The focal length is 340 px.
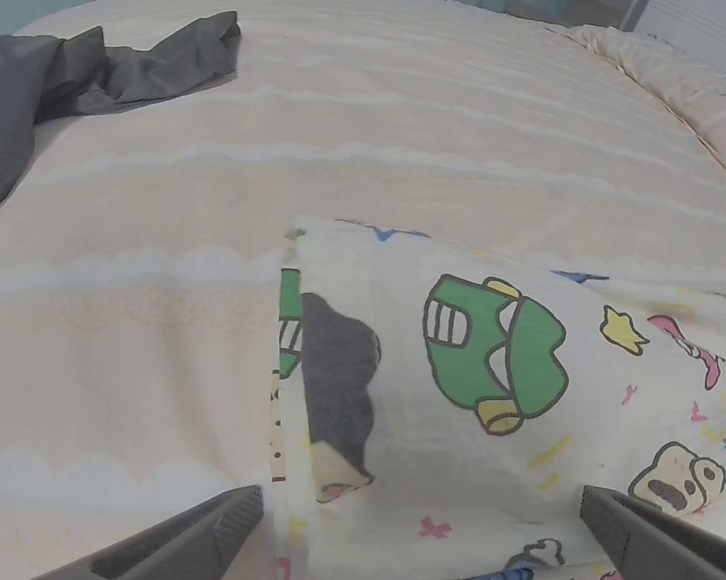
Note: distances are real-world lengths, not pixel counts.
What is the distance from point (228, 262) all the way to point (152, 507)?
84mm

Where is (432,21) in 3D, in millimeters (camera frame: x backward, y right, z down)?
(-483, 98, -451)

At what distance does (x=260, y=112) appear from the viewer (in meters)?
0.20

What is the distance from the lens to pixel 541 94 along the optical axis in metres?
0.31

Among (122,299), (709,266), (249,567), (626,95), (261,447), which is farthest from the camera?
(626,95)

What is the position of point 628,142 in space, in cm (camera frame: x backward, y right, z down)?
(-27.8, 26.9, -16.6)

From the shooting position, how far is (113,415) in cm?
8.8

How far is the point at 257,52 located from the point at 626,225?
0.33 metres

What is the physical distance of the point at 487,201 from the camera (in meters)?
0.17

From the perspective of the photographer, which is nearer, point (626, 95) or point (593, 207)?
point (593, 207)

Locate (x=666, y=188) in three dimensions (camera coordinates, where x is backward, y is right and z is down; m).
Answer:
(-0.230, 0.270, -0.103)

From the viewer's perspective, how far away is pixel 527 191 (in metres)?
0.18

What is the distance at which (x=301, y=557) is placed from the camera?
70 mm

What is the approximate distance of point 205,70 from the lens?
0.717ft

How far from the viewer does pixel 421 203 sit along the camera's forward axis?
0.515 feet

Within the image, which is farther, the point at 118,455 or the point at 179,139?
the point at 179,139

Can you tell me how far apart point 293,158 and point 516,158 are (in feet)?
0.45

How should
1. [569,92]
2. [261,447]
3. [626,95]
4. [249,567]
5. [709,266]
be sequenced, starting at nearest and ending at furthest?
1. [249,567]
2. [261,447]
3. [709,266]
4. [569,92]
5. [626,95]

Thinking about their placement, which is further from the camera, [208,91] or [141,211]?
[208,91]

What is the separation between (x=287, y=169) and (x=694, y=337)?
0.22m

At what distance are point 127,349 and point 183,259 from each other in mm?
39

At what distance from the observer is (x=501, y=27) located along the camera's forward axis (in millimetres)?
617

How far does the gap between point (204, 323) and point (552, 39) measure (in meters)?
1.00
